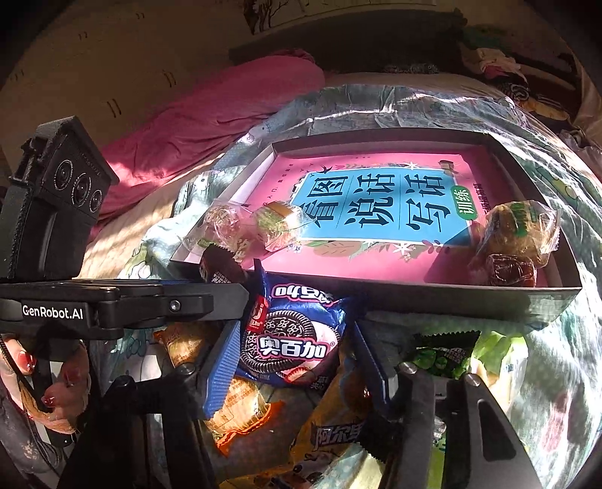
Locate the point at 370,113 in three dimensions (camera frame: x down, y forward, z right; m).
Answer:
(-0.310, 0.387, 0.148)

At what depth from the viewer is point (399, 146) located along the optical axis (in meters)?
0.240

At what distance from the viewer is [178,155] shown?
50.5 cm

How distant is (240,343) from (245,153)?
400mm

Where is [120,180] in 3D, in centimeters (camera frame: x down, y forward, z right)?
(-22.9, 46.6, -49.2)

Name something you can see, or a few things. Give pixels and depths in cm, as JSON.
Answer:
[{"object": "blue Oreo-style cookie packet", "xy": [294, 339], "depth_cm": 10.4}, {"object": "yellow packet", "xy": [339, 433], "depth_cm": 8.3}, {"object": "pink blanket", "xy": [211, 124], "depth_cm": 52.9}]

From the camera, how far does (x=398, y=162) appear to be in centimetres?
22.4

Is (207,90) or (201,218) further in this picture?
(207,90)

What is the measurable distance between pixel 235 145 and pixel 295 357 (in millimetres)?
460

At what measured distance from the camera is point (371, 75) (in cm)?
104.1

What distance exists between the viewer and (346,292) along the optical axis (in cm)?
11.5

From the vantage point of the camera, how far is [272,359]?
0.107 m

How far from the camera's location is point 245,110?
59.1 cm

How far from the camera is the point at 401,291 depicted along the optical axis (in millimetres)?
102

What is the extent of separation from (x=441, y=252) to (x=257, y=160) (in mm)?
243

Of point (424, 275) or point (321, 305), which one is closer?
point (321, 305)

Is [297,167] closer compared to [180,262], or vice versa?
[180,262]

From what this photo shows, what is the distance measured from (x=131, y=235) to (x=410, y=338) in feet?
1.477
